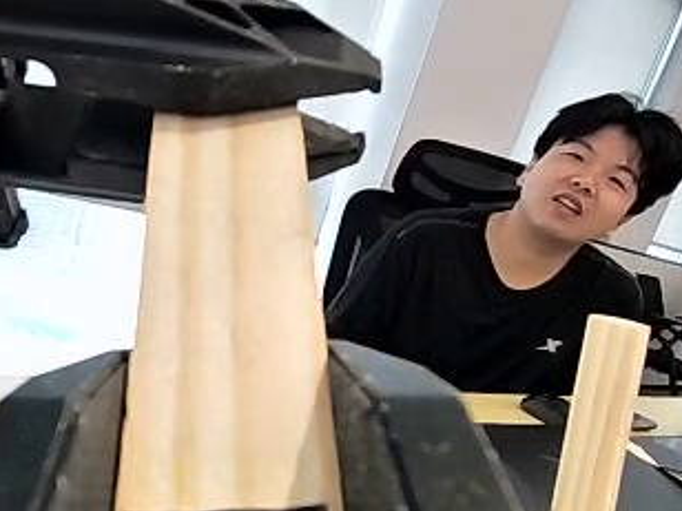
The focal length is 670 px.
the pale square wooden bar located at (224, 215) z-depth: 11 centimetres
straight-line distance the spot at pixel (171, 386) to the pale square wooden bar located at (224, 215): 3 centimetres
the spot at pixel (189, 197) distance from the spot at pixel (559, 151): 108 centimetres
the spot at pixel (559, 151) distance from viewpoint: 112 centimetres
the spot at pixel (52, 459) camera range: 6 centimetres
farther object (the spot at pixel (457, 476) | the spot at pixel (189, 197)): The spot at pixel (189, 197)
